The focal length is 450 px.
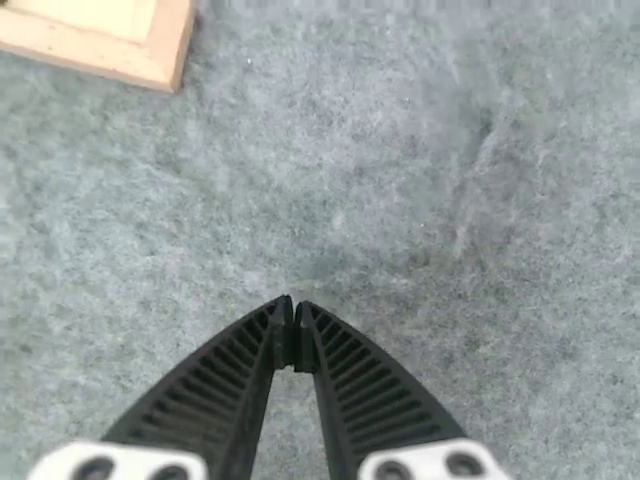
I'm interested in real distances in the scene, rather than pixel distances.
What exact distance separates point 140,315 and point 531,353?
138mm

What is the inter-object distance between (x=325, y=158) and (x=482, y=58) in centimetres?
6.9

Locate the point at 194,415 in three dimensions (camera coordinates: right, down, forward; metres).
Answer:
(-0.026, 0.034, 0.087)

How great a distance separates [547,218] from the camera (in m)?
0.17

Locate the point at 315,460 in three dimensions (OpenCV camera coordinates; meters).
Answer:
(-0.005, 0.074, 0.153)

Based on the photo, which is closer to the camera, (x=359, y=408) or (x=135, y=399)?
(x=359, y=408)

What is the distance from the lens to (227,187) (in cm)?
15.0

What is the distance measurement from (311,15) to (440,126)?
0.194 feet

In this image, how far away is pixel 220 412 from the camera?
0.09 metres

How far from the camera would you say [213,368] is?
10.2 centimetres

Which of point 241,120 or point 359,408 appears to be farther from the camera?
point 241,120

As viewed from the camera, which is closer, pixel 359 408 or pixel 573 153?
pixel 359 408

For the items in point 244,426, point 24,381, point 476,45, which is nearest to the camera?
point 244,426

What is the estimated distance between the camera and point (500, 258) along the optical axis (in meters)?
0.17

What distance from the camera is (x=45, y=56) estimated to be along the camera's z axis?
136 mm

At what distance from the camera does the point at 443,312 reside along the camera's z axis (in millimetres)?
162

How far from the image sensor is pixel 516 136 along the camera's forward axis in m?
0.17

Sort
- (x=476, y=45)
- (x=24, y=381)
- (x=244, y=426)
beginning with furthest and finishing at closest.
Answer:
(x=476, y=45) > (x=24, y=381) > (x=244, y=426)

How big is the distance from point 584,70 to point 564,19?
0.02m

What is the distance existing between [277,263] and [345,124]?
0.177 feet

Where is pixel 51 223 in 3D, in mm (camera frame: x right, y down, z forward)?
(-87, -5, 141)

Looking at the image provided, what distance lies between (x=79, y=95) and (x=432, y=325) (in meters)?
0.14

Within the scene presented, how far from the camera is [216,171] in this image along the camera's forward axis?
15.0cm
